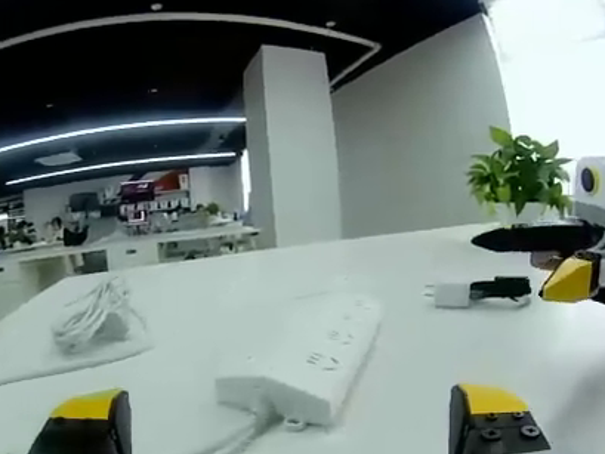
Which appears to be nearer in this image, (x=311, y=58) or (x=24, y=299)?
(x=24, y=299)

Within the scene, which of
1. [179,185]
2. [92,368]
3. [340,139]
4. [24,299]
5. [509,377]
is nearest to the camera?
[509,377]

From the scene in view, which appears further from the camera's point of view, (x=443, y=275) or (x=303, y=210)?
(x=303, y=210)

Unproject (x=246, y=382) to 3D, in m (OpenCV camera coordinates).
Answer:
(-0.038, 0.107, 0.194)

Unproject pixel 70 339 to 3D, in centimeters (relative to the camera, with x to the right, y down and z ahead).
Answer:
(-26.7, 12.6, 27.1)

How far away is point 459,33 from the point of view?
222.1 centimetres

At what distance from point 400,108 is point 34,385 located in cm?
350.4

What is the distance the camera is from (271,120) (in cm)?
289.6

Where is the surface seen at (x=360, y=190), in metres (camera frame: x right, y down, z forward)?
(0.724, -0.466, 3.873)

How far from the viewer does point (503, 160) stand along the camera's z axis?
0.816 meters

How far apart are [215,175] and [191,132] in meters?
0.898

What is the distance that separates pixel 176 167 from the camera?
16.889ft

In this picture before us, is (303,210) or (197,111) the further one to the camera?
(197,111)

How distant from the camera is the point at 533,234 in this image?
0.257 m

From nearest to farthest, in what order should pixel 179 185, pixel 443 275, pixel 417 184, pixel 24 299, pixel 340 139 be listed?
1. pixel 443 275
2. pixel 24 299
3. pixel 417 184
4. pixel 340 139
5. pixel 179 185

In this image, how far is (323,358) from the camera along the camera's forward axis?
8.52 inches

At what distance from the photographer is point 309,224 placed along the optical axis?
308.1 centimetres

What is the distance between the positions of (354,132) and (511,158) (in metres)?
3.215

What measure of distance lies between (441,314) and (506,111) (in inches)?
96.15

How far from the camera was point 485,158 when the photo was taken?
88.4cm

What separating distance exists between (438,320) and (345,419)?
200 millimetres

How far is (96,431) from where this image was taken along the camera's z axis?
0.202 feet

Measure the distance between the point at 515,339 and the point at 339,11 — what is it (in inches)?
120.47
